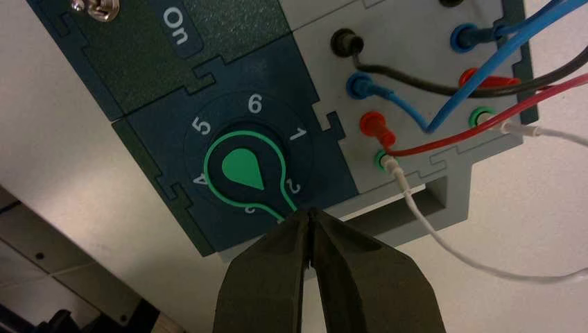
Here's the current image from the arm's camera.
### I'd like the distance from the camera to the spot at (71, 60). I need it in metres. Just the number.
0.149

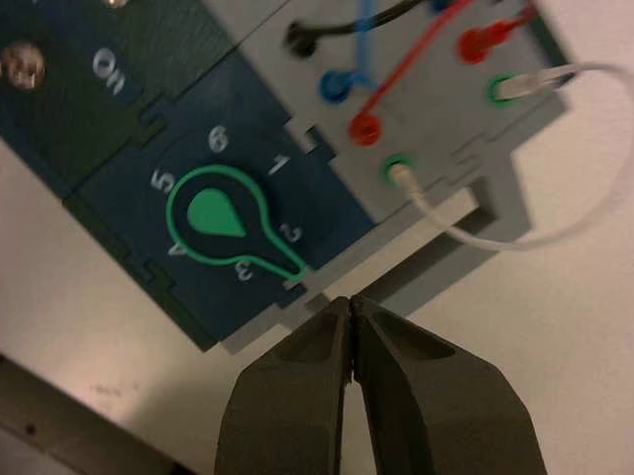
### I'd like the distance from the camera to the spot at (104, 275). I need it in metres. Just the number.
0.296

